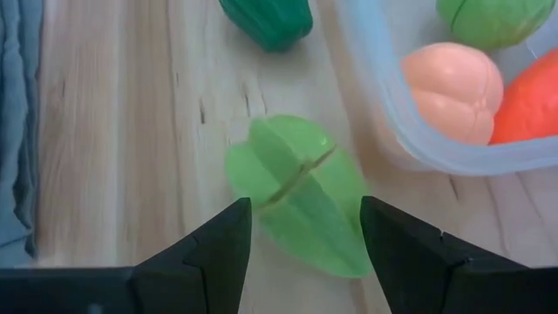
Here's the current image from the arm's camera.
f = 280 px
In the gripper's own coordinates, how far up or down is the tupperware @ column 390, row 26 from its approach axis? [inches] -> 2.8 up
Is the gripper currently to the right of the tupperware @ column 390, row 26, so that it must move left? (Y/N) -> N
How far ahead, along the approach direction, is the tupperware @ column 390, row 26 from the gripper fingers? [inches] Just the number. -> 4.1
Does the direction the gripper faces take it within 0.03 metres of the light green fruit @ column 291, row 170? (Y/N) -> Y
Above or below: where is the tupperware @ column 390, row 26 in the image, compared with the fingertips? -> above
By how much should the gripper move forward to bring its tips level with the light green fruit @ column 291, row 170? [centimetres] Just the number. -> 0.9
